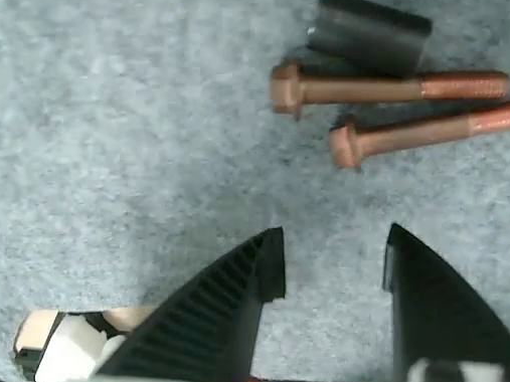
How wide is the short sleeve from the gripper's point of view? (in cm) 1.8 cm
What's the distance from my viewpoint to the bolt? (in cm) 13.0 cm
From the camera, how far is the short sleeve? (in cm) 12.1 cm
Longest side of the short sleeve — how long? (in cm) 3.0 cm
